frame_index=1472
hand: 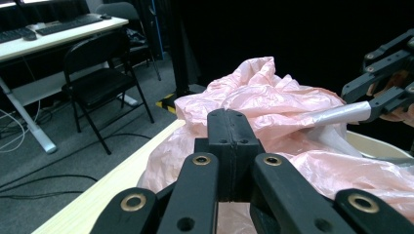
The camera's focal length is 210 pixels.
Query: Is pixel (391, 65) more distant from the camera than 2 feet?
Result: no
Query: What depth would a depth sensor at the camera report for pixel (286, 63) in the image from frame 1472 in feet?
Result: 4.2 feet
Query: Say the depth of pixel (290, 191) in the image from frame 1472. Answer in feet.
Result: 0.2 feet
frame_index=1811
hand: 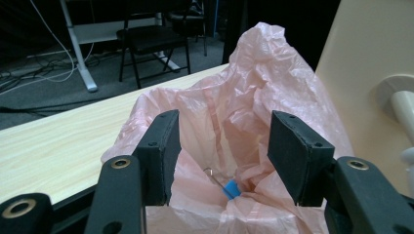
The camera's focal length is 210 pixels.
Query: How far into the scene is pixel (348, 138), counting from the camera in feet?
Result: 0.6 feet
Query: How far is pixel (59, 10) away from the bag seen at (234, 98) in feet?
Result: 6.7 feet
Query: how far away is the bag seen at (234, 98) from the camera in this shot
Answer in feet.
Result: 0.8 feet
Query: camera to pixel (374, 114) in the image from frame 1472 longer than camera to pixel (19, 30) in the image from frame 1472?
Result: no
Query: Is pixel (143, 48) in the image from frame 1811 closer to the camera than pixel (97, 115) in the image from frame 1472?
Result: yes
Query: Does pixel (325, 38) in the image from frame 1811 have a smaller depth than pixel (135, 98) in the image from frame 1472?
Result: yes
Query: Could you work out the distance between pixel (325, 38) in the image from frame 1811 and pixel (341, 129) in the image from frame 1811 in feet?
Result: 4.3 feet
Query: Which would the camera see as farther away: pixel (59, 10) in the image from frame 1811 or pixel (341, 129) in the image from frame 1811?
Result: pixel (59, 10) in the image from frame 1811
